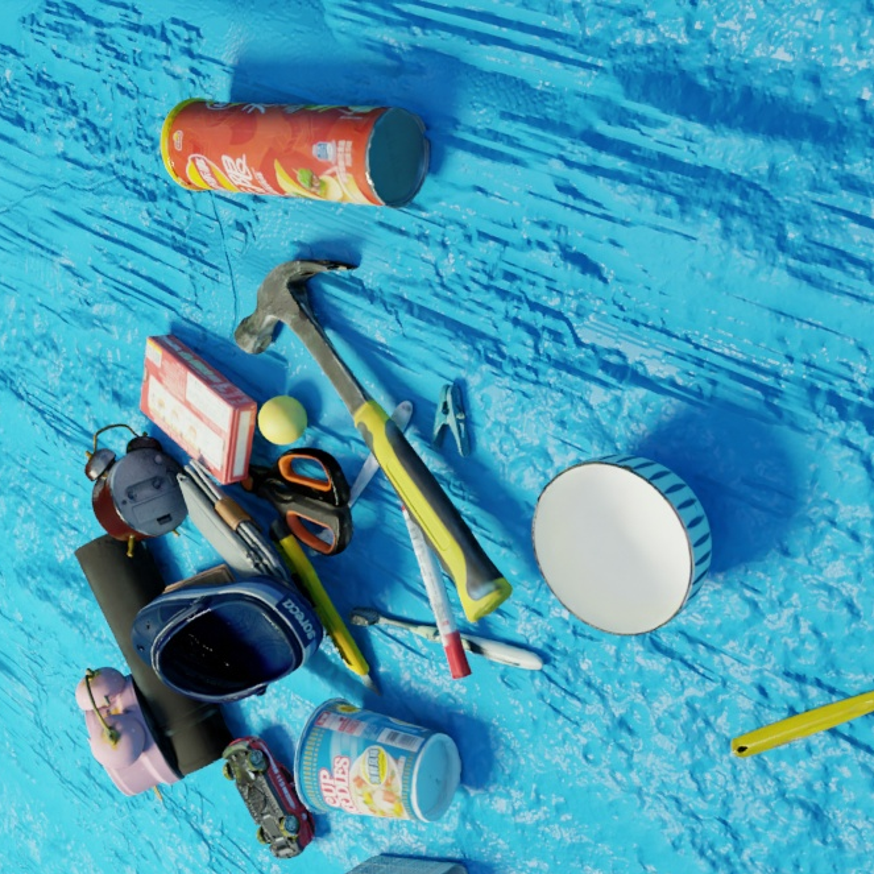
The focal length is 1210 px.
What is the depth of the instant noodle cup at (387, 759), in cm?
99.2
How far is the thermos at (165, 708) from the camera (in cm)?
119.0
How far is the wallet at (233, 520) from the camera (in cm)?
105.6
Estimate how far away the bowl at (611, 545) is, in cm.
78.6
